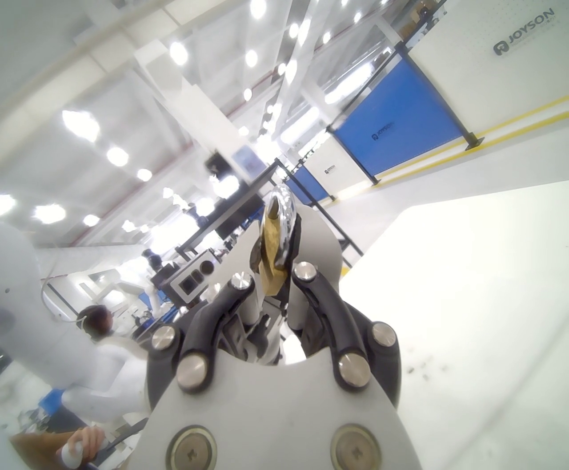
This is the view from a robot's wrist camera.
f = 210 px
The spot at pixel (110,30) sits 276.2 cm from the camera.
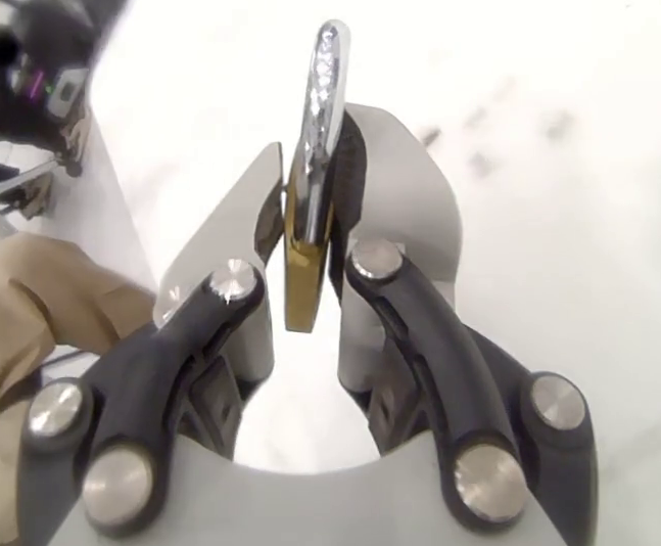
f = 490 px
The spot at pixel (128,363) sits 7.9 cm from the camera.
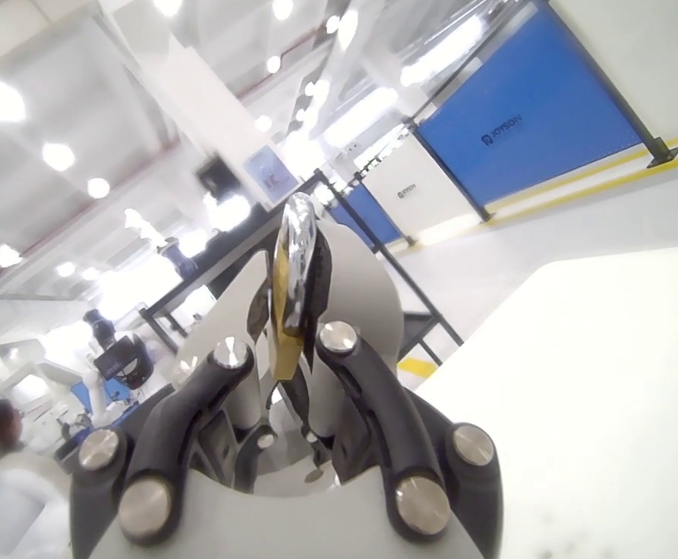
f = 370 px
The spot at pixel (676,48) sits 164.3 cm from the camera.
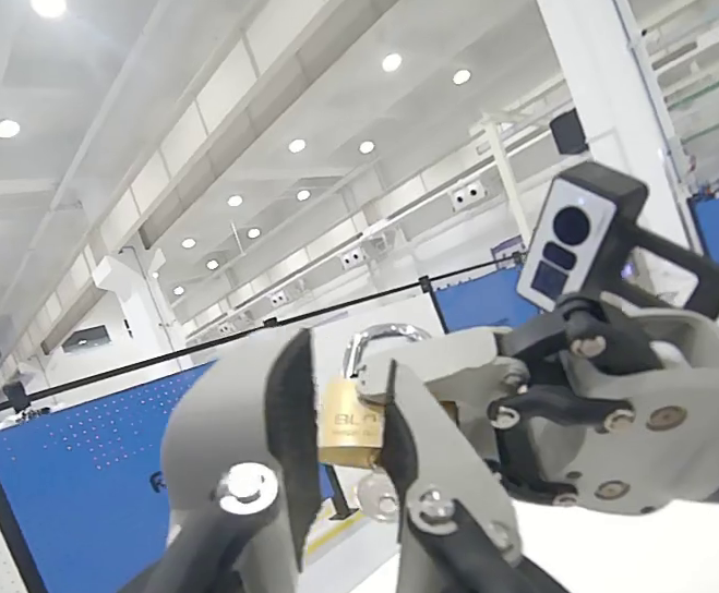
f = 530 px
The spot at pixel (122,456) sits 208.6 cm from the camera.
